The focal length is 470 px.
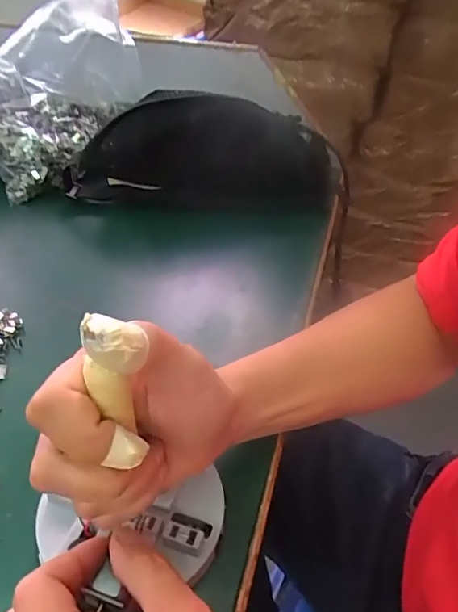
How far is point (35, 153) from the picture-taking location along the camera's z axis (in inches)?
21.00

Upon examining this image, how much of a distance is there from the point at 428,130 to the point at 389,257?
39.5 centimetres

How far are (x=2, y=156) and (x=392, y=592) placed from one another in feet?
1.939

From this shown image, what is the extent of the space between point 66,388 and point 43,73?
51.8 cm

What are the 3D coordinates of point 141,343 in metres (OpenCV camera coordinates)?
(-0.035, 0.015, 0.188)

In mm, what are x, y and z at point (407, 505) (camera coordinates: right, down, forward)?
(171, 191, 454)

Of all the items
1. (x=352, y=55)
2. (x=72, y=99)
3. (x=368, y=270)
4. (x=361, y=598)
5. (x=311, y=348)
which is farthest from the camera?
(x=368, y=270)

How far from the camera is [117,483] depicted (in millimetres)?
199

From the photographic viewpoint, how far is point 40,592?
19.5 centimetres

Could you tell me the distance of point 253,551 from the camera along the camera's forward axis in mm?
271

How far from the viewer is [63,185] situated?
0.526m

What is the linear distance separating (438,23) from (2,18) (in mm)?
909

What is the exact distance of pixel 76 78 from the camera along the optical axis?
0.587m

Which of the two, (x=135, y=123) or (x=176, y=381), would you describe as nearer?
(x=176, y=381)

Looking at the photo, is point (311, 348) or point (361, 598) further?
point (361, 598)

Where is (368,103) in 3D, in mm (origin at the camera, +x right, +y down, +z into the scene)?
(349, -506, 1185)

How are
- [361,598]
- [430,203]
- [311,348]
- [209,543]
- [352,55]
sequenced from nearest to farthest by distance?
1. [209,543]
2. [311,348]
3. [361,598]
4. [352,55]
5. [430,203]

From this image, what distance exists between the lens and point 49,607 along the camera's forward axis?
18.9cm

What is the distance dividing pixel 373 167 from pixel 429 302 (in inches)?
41.05

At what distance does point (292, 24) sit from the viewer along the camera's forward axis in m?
1.146

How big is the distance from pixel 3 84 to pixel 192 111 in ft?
0.885

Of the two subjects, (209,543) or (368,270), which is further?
(368,270)

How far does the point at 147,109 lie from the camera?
486mm
